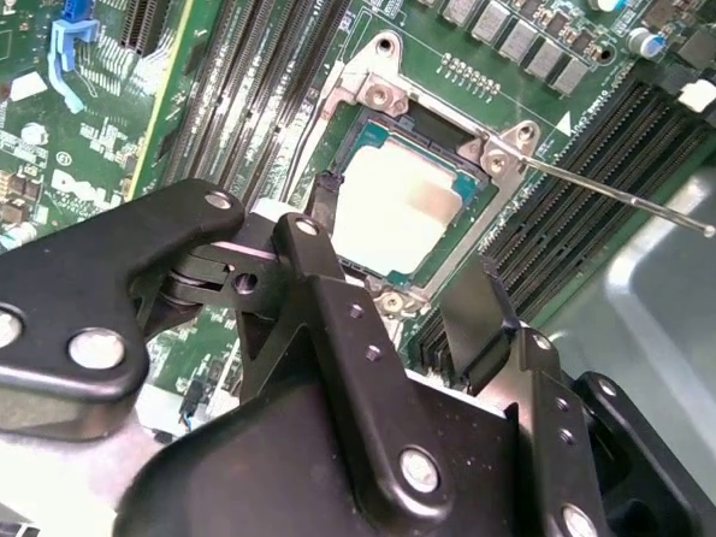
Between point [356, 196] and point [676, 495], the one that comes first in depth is point [676, 495].
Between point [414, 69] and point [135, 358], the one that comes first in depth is point [135, 358].
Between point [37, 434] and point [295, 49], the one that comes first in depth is point [37, 434].
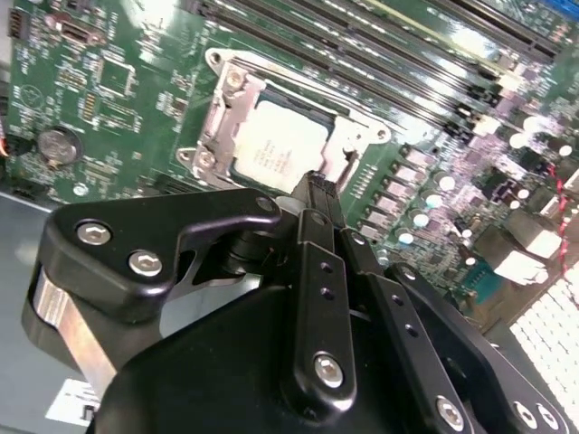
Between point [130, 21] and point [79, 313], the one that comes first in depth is point [79, 313].
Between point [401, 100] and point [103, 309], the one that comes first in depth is point [103, 309].
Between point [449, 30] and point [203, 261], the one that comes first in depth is point [203, 261].
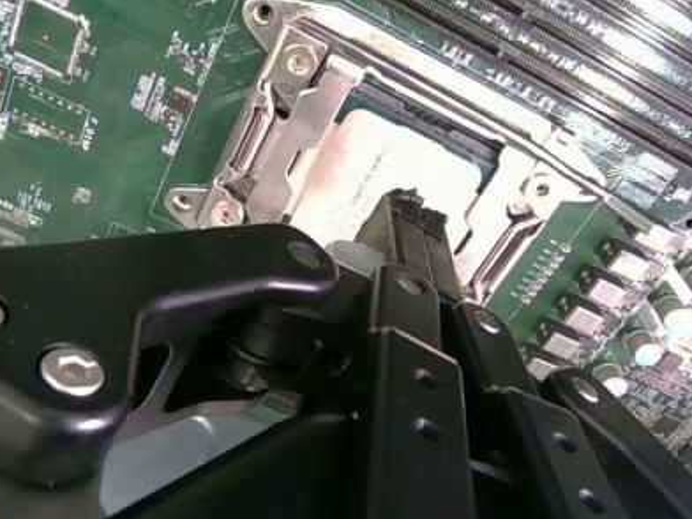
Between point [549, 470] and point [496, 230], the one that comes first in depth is point [549, 470].
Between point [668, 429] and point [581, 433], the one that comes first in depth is point [581, 433].
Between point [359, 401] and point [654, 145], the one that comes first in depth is point [359, 401].
